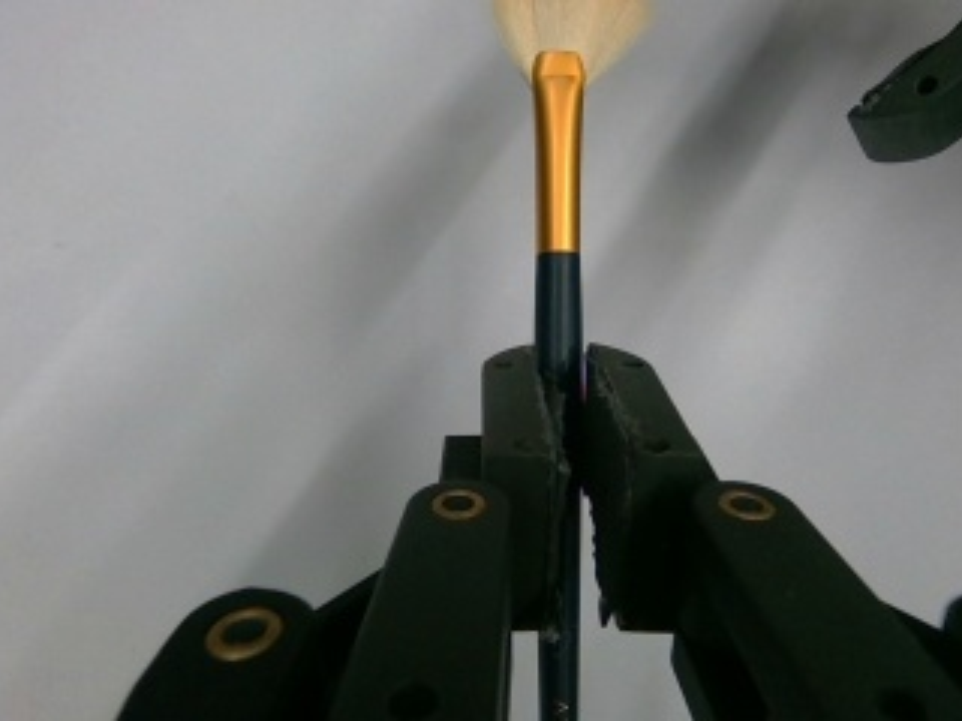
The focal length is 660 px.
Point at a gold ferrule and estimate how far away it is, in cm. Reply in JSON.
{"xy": [554, 67], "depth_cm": 9.4}
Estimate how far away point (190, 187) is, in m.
0.185
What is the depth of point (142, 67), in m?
0.196
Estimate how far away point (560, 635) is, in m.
0.091
